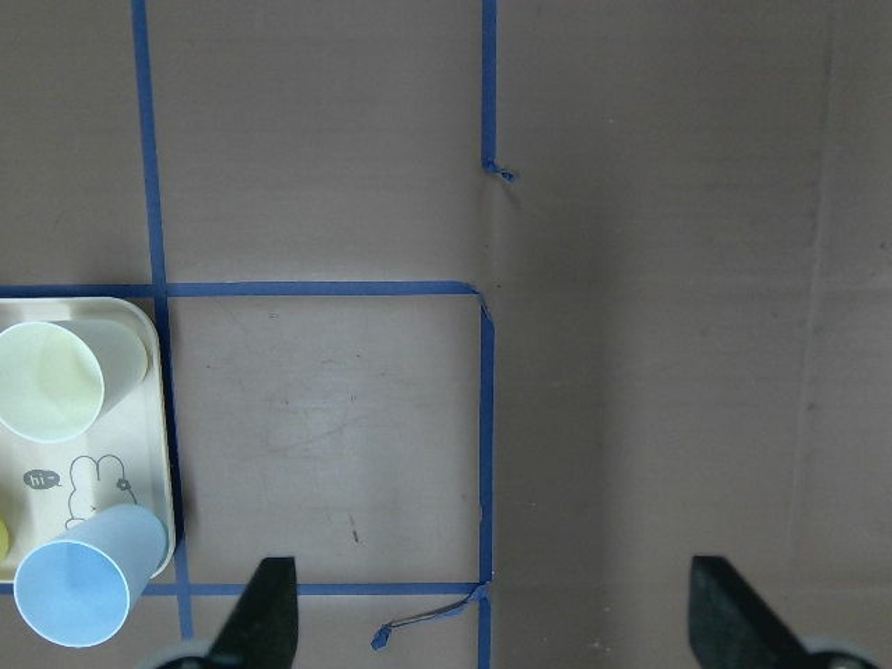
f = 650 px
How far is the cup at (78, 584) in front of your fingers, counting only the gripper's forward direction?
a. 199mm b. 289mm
b. 289mm
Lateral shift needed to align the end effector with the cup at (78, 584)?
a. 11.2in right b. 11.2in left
b. 11.2in left
